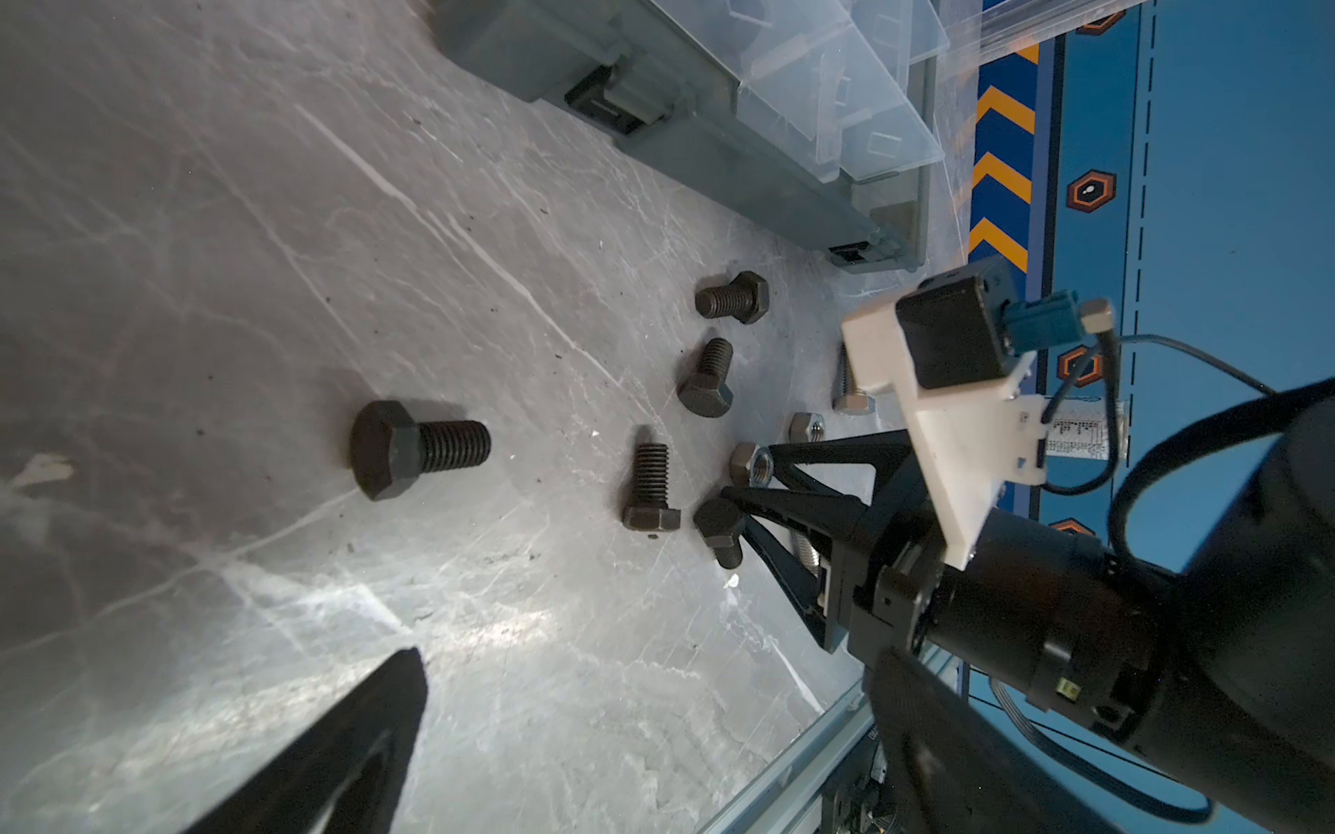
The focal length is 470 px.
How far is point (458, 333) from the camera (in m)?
0.148
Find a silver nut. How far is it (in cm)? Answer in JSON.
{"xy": [753, 461], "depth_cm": 25.0}
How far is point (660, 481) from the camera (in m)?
0.195
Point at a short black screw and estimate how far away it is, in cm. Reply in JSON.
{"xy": [739, 299], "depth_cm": 22.5}
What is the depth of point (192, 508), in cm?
10.8
